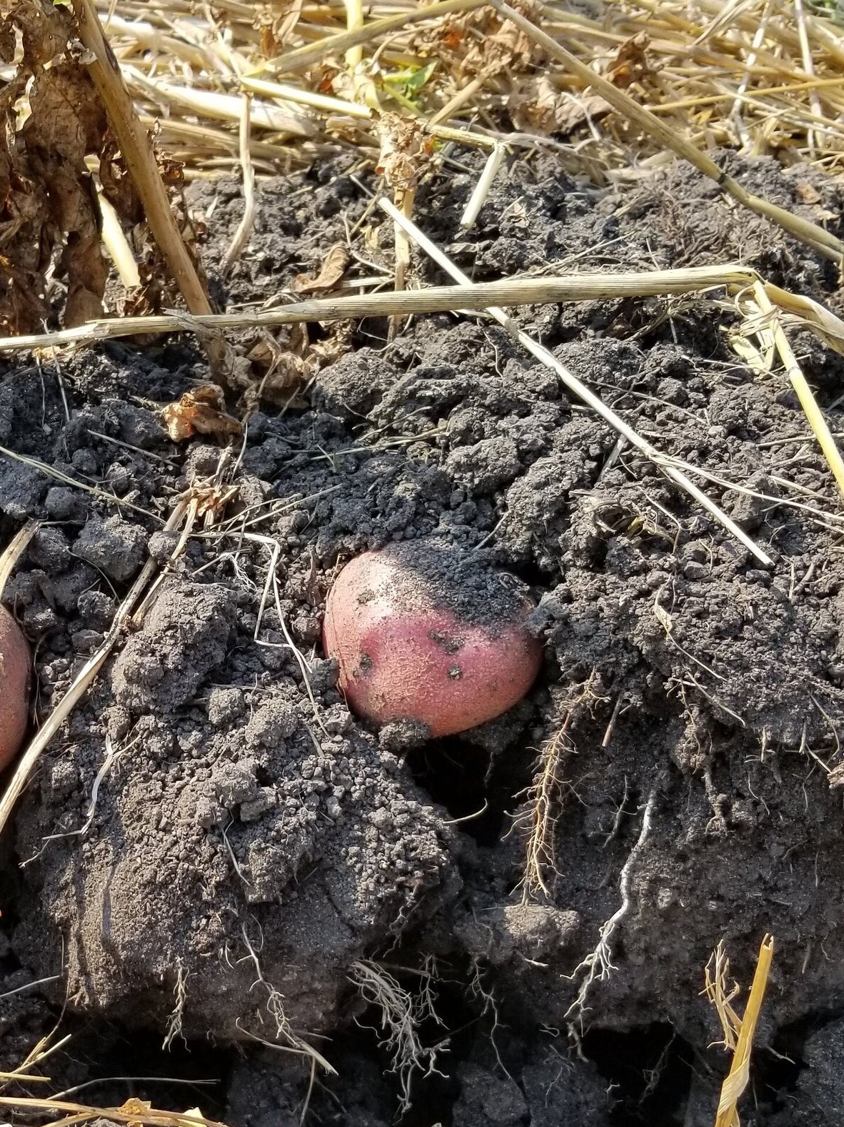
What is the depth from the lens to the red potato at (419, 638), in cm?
44.7
